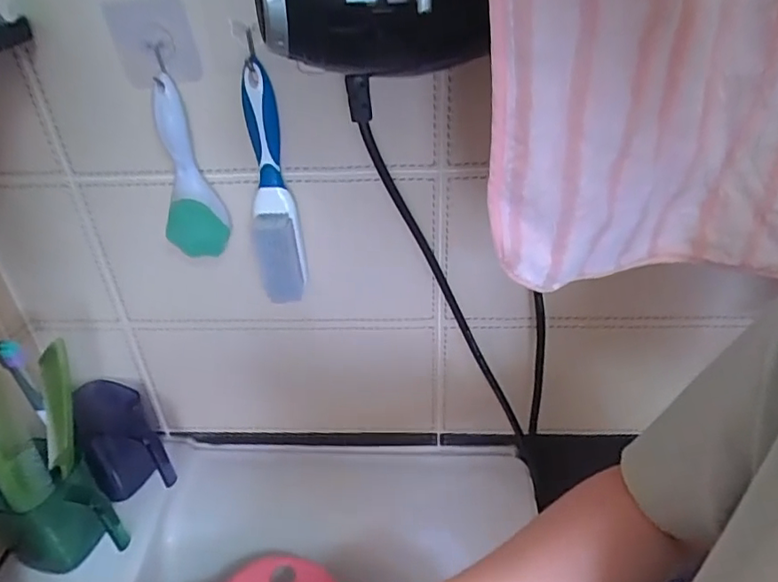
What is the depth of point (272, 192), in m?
0.421
